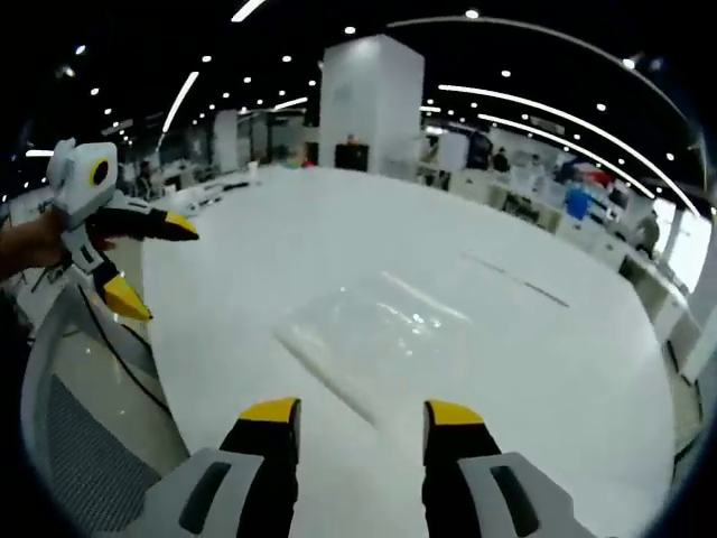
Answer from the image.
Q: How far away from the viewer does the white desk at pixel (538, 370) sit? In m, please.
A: Looks like 0.237 metres.
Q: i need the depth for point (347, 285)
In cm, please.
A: 37.0 centimetres or so.
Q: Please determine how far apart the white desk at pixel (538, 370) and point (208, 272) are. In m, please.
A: Straight line: 0.553 metres.
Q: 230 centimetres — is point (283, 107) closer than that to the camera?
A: no
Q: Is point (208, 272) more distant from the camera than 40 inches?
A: no
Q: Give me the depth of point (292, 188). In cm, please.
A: Close to 89.1 centimetres.
